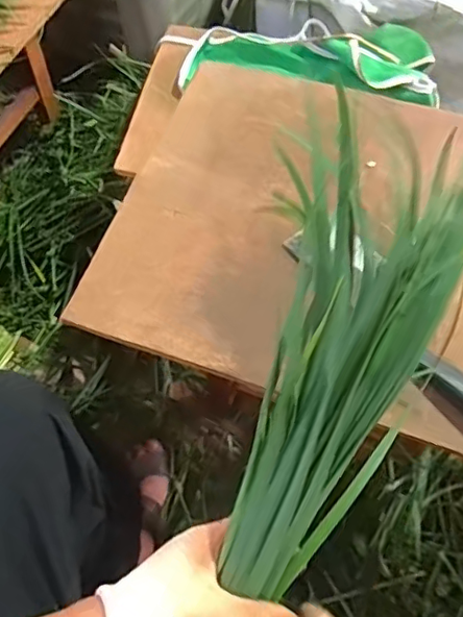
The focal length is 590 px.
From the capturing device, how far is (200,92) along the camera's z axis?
0.767 m

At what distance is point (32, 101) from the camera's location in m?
1.119

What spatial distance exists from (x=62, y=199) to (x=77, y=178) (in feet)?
0.160

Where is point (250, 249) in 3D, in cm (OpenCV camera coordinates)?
(2.1, -6.7, 66.7)

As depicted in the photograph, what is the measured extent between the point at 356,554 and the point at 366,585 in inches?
1.59

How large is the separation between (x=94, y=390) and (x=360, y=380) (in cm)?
70.4

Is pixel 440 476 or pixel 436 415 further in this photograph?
pixel 440 476

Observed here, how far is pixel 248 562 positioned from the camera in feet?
1.277

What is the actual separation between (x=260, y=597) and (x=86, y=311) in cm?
33.6

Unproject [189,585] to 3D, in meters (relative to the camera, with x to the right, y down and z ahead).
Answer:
(-0.027, 0.177, 0.384)

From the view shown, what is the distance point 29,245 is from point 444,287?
86.7 centimetres

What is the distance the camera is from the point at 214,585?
387 millimetres

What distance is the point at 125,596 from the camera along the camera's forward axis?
15.30 inches

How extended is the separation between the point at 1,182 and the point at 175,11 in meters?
0.511

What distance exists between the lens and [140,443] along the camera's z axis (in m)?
0.937

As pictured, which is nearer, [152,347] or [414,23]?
[152,347]

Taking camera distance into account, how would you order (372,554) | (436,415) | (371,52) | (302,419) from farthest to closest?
1. (371,52)
2. (372,554)
3. (436,415)
4. (302,419)

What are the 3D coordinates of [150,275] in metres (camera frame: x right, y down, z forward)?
(-0.087, -0.036, 0.628)

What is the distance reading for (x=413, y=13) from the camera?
100.2cm

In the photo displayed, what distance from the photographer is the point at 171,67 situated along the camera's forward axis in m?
1.007

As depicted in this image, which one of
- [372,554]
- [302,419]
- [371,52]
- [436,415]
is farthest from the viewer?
[371,52]

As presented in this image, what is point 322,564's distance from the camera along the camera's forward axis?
835 mm
